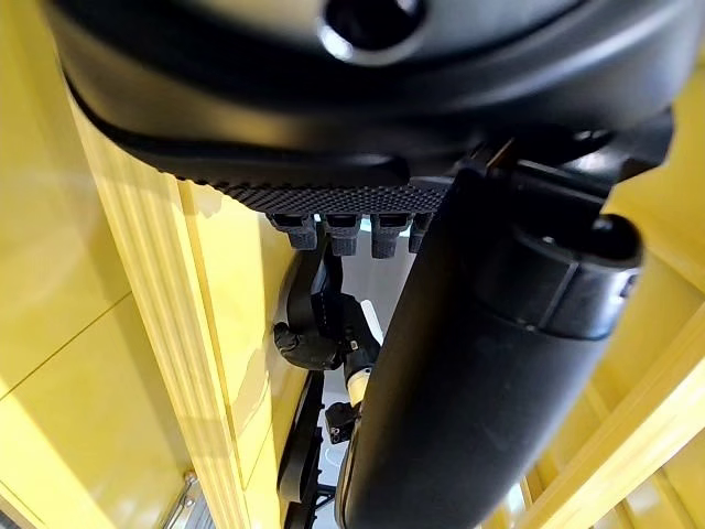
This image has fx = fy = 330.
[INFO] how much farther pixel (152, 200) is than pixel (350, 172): 59 millimeters
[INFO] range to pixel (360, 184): 75 millimeters
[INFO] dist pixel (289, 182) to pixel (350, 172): 16 millimeters
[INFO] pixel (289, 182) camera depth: 77 millimeters
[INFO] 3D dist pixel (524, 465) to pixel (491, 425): 10 millimeters
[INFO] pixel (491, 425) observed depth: 71 millimeters
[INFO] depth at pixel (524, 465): 70 millimeters
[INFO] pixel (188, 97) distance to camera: 61 millimeters
